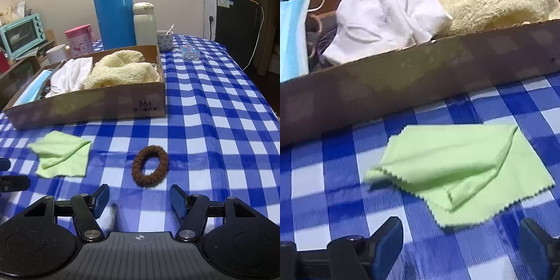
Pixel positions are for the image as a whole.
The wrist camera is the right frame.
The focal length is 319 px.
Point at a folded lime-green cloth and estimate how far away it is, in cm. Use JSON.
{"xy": [466, 168], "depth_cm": 22.0}
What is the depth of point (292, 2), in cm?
30.8
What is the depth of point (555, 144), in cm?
25.4
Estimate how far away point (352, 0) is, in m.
0.257
